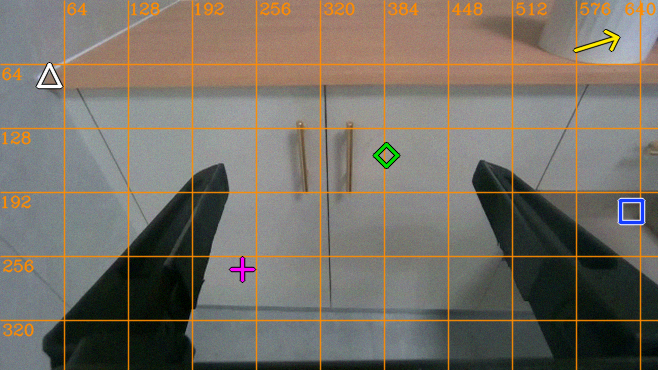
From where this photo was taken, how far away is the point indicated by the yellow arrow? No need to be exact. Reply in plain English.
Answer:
About 49 cm.
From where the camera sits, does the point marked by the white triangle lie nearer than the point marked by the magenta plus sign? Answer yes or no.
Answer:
Yes
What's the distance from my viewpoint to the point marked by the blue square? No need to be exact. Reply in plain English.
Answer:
It's roughly 83 cm from the lens.
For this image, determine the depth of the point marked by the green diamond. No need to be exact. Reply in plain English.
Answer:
Approximately 61 cm.
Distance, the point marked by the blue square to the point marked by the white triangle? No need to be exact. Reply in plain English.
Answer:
Roughly 127 cm in a straight line.
